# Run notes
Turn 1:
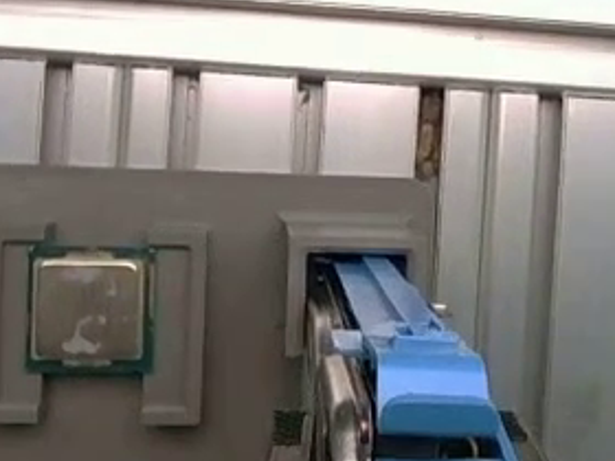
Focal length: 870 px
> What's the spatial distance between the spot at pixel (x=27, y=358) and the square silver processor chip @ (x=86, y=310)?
0.9 in
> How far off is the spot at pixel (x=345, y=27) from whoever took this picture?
The camera is 11.0 in from the spot at pixel (x=345, y=27).
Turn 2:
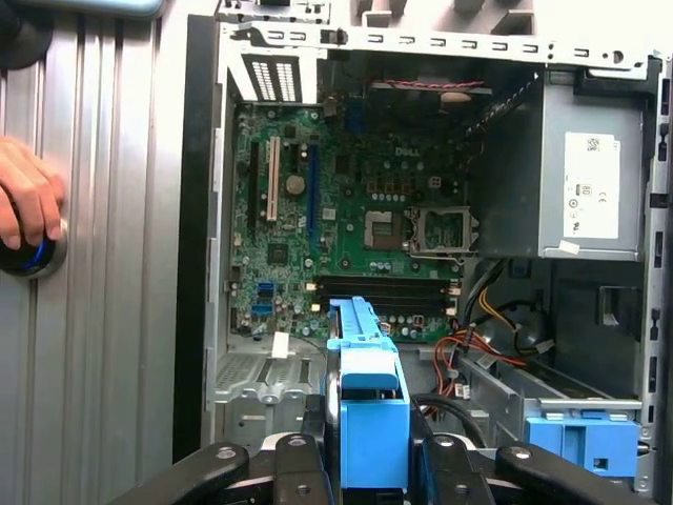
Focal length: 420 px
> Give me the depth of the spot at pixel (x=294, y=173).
Somewhere near 17.1 in.
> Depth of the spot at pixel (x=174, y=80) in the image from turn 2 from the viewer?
About 17.6 in from the camera.
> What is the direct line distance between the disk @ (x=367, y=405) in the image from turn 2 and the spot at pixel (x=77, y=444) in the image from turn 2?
About 18.2 in apart.
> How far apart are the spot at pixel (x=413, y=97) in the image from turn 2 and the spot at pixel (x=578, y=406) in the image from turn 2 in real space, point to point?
That's roughly 10.4 in.
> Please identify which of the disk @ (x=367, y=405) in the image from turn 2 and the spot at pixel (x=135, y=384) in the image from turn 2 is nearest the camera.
That's the disk @ (x=367, y=405) in the image from turn 2.
